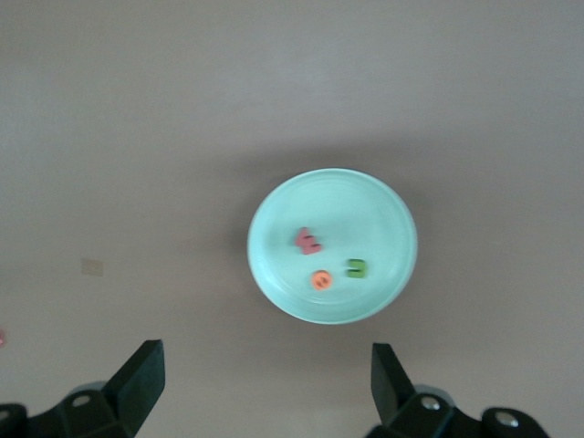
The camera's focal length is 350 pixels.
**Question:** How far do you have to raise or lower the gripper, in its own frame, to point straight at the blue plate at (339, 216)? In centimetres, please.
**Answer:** Up 3.3 centimetres.

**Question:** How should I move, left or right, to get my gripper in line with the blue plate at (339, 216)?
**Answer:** Right.

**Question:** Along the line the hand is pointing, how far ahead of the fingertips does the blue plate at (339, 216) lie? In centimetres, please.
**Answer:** 27.2 centimetres.

